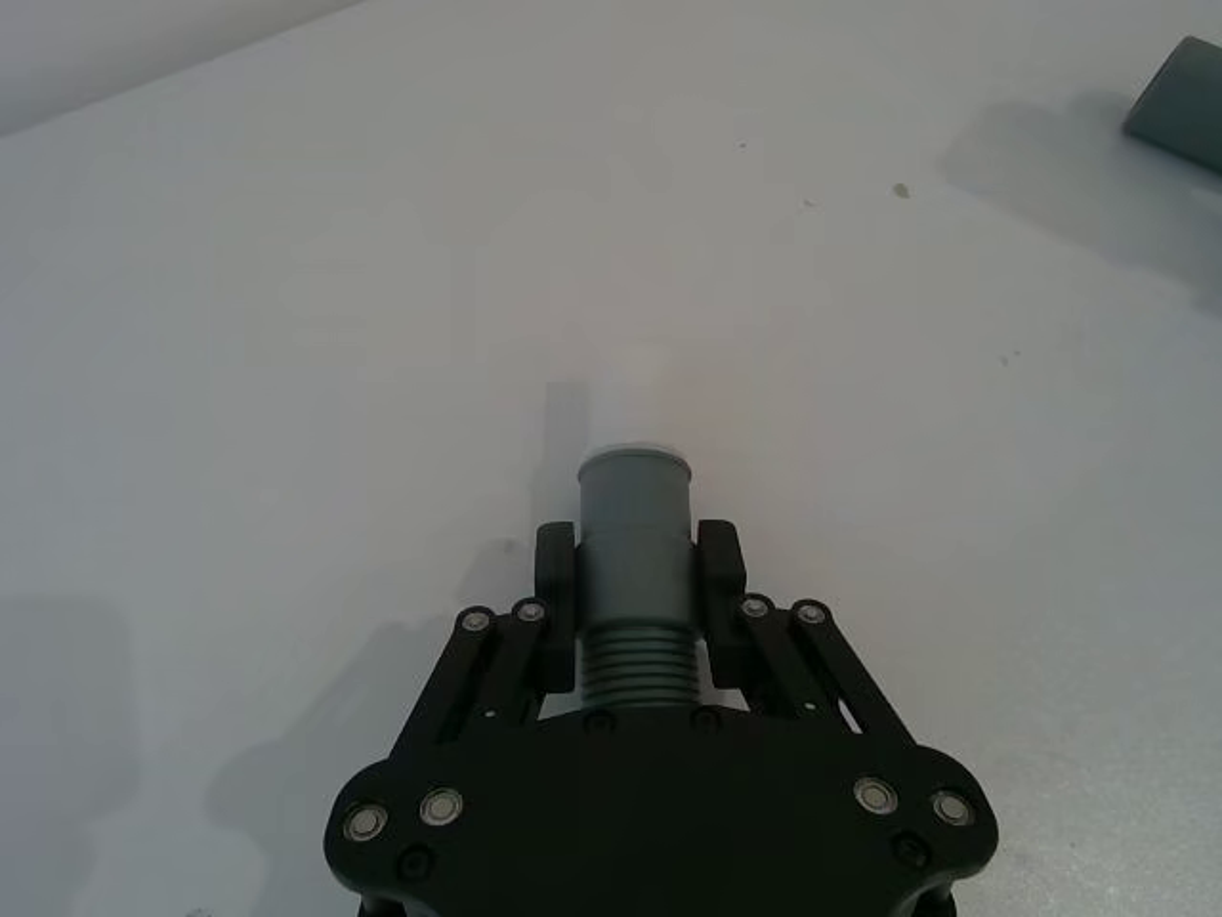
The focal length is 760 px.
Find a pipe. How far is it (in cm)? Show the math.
Pixel: (634, 660)
Opposite edges: (581, 578), (692, 576)
Size in pixels = sqrt((692 - 581)**2 + (578 - 576)**2) = 111 px
Real size ~ 2.3 cm
Depth = focal length * real size / size in pixels = 760 * 2.3 / 111 = 15.7 cm
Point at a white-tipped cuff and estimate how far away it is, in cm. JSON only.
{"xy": [631, 501], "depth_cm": 15.9}
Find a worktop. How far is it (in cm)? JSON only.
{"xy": [289, 287], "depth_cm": 21.2}
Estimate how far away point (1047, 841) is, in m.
0.153
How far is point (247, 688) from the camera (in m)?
0.159
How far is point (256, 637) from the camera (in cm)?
16.4
